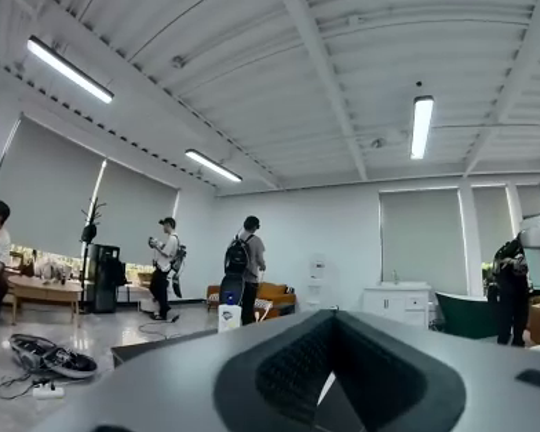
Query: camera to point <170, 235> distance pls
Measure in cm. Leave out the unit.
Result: 347.1
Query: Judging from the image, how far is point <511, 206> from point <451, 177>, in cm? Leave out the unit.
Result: 130.5
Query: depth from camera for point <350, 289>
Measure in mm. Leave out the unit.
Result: 3394
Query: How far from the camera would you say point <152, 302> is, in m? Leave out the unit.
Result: 3.658
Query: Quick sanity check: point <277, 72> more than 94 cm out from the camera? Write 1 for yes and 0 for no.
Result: 1
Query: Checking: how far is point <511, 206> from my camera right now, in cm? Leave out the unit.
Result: 207.1
